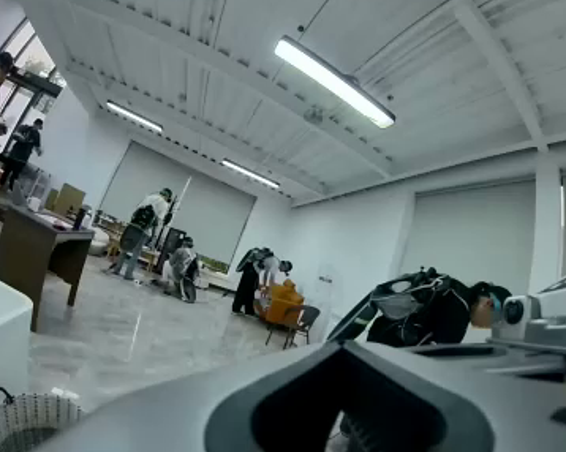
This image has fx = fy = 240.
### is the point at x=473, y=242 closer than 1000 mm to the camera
no

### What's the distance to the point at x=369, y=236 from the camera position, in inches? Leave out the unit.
131.1

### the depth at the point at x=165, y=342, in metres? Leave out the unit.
2.193

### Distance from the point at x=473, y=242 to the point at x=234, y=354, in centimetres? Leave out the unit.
282.8

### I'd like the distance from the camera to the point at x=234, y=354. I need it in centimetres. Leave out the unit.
245.7

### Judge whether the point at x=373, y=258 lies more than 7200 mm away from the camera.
no

